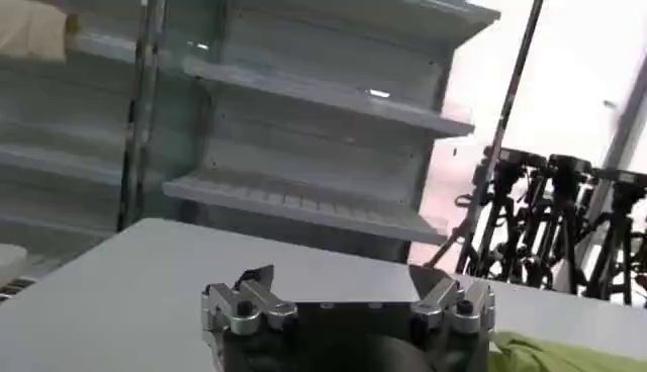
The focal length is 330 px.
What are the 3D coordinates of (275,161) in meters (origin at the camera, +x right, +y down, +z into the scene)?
(-0.200, -0.118, 1.366)

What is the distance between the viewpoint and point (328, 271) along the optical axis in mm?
488

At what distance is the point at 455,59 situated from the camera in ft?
4.84

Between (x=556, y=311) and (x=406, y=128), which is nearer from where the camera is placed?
(x=556, y=311)

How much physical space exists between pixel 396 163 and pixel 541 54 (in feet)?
3.15

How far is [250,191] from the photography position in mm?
1120

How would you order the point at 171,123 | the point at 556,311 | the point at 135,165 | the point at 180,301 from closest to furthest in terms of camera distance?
the point at 180,301 < the point at 556,311 < the point at 135,165 < the point at 171,123

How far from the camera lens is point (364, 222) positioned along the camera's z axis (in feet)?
3.49

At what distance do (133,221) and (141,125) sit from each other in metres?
0.26

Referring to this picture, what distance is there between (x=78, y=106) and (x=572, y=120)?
227.7 cm

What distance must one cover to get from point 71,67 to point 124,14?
28.7 centimetres

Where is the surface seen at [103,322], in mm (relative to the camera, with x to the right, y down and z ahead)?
(-190, 114, 285)

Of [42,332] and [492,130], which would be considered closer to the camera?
[42,332]

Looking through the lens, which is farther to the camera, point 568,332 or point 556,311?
point 556,311

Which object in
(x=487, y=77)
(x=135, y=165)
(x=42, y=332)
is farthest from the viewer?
(x=487, y=77)

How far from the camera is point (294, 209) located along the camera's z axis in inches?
41.27

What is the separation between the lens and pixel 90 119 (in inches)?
51.14

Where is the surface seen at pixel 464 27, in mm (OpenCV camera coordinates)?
(471, -546, 1115)

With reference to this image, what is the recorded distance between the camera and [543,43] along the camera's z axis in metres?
1.61

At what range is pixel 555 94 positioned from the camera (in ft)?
5.47

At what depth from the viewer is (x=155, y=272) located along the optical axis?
0.38 meters

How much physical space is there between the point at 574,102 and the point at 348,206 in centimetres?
138.6

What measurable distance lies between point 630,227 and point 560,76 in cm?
78.9
